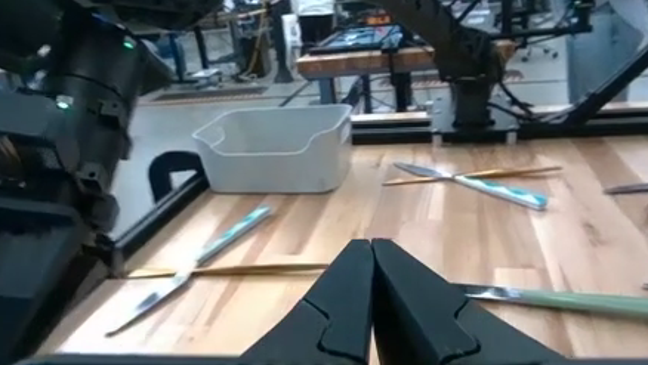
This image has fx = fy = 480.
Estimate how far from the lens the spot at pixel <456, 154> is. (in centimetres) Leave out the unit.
68.2
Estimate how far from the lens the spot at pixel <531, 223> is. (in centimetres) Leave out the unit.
47.5
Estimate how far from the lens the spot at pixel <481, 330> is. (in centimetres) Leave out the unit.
6.4
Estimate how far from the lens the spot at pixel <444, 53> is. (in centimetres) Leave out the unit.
65.2
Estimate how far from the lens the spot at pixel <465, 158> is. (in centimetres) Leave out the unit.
66.0
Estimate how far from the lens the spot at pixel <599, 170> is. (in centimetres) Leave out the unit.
57.1
